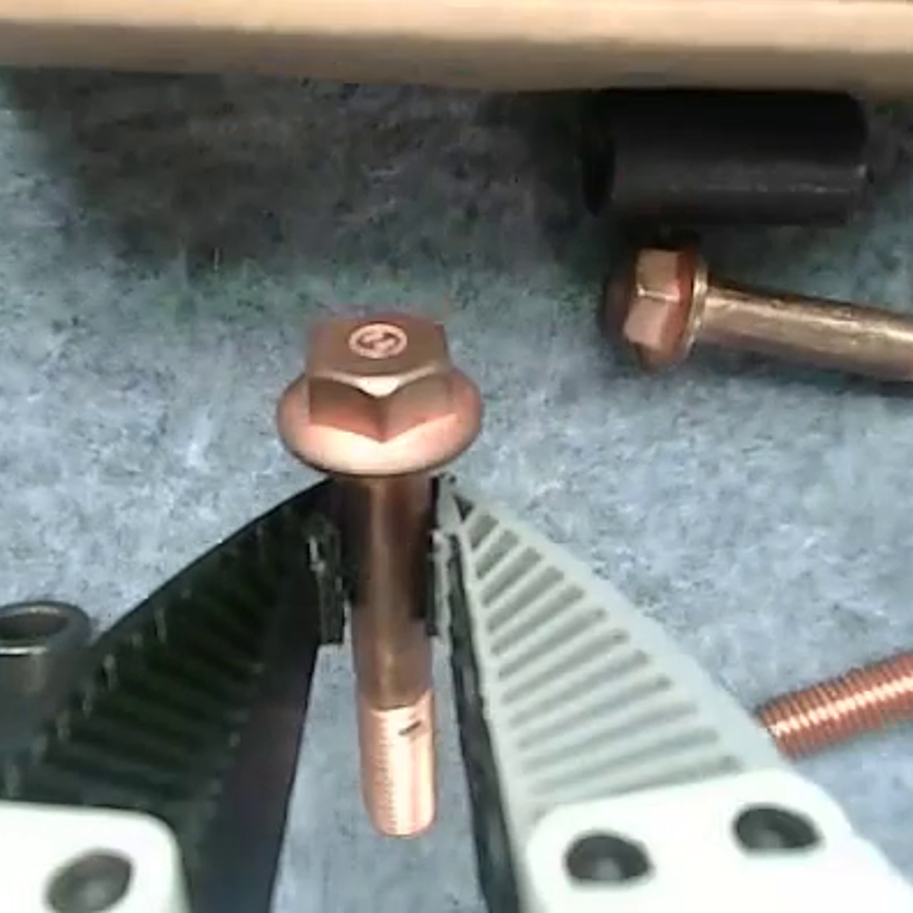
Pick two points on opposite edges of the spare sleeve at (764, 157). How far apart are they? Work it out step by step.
Actual size ≈ 3.8 cm
Opposite edges: (583, 157), (867, 157)
Apparent size = 867 - 583 = 284 px
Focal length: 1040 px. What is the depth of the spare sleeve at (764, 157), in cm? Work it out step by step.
Distance = focal length * actual size / apparent size = 1040 * 3.8 / 284 = 13.9 cm
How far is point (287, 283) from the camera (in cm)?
15.7
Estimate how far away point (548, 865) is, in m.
0.073
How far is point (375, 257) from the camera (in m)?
0.156
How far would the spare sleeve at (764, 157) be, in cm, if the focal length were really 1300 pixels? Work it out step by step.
Distance = focal length * actual size / apparent size = 1300 * 3.8 / 284 = 17.4 cm
